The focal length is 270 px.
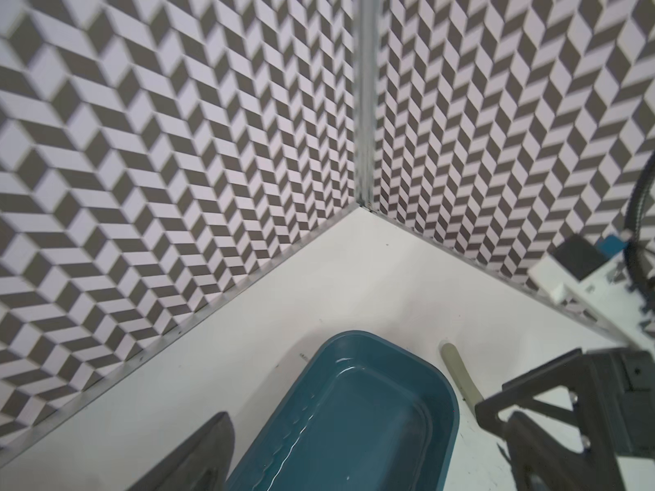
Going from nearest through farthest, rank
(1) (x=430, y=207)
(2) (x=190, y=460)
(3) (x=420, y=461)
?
(2) (x=190, y=460)
(3) (x=420, y=461)
(1) (x=430, y=207)

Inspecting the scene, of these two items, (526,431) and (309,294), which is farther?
(309,294)

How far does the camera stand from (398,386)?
0.315 m

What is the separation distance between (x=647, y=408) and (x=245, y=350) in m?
0.373

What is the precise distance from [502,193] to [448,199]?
0.097 meters

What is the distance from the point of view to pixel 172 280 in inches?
16.18

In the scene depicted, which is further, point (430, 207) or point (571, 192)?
point (430, 207)

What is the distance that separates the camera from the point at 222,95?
0.360 metres

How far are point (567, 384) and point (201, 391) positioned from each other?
0.362 m

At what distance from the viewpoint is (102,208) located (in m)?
0.324

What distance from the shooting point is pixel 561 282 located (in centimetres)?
17.7

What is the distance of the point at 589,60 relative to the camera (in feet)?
0.992

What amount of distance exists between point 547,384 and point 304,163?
440 mm

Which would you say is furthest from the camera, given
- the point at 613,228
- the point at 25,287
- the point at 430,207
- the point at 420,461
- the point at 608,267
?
the point at 430,207

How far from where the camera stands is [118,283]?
1.194ft

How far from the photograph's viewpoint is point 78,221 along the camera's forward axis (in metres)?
0.314

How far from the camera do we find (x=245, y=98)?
1.248ft

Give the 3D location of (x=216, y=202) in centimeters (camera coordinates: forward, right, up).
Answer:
(41.3, -15.5, 5.5)

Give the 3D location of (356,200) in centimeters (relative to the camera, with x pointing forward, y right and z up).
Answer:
(57.7, 6.6, 8.6)

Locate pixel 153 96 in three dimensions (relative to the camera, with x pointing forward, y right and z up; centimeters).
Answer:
(31.4, -17.9, 14.5)

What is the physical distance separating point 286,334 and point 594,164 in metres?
0.471

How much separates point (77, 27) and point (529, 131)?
51.3 cm
